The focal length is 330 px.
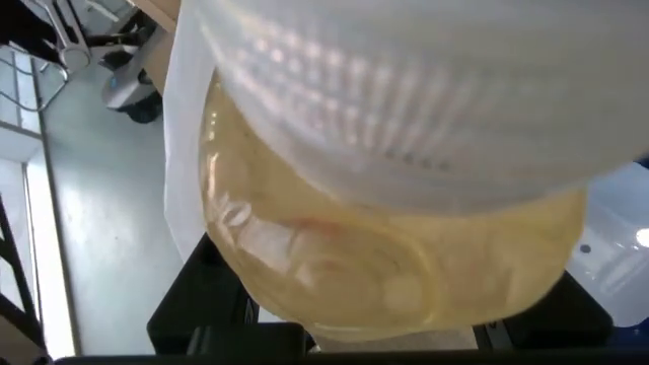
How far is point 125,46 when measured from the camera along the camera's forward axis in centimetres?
161.7

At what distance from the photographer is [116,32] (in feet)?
5.394

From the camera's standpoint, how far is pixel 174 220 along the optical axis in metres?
0.212
